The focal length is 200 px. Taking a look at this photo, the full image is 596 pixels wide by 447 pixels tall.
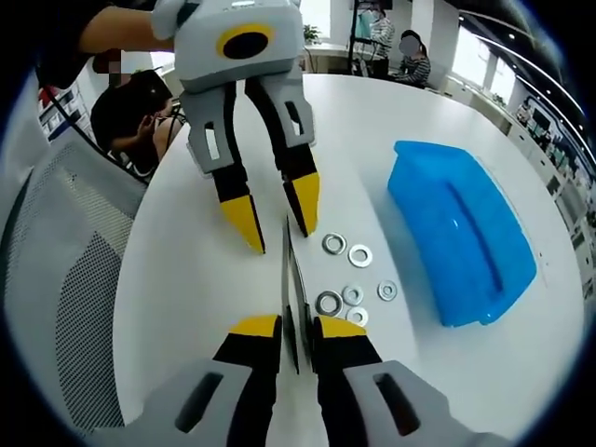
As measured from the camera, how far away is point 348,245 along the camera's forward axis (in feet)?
0.502

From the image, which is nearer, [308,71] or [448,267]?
[448,267]

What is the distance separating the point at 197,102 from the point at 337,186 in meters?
0.145

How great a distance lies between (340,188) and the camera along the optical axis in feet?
0.617

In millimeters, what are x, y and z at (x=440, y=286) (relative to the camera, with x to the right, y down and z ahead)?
(108, 45, 117)

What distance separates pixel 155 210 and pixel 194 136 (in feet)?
0.408

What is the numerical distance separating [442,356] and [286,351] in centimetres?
12.1

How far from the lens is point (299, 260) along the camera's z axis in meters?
0.147

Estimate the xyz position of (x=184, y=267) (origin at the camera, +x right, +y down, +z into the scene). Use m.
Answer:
(-0.095, 0.034, 0.142)

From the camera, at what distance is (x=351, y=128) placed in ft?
0.853

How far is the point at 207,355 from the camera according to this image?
4.10 inches

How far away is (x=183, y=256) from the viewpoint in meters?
0.147

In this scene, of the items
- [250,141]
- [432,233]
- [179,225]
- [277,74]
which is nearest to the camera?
[277,74]

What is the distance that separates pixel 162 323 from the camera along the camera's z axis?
113 mm

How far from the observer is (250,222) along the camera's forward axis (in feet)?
0.432

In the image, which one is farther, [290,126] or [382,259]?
[382,259]

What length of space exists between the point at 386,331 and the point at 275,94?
0.180m
